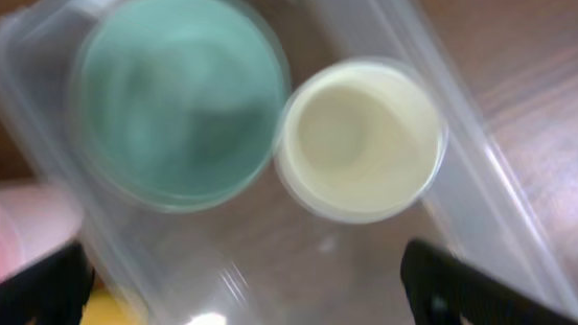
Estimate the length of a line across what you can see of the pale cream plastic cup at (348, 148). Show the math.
Physical span ≈ 12.0 cm
Endpoints: (288, 188), (428, 97)
Span in the image = √((428 − 288)² + (188 − 97)²) = 167 px
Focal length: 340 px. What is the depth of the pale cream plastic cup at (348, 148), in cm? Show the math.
Depth = focal length × physical span / span in the image = 340 × 12.0 / 167 = 24.4 cm
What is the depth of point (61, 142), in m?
0.278
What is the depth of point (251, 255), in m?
0.270
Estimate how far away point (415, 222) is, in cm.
25.3
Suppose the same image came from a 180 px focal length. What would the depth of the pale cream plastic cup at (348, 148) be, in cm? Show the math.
Depth = focal length × physical span / span in the image = 180 × 12.0 / 167 = 12.9 cm
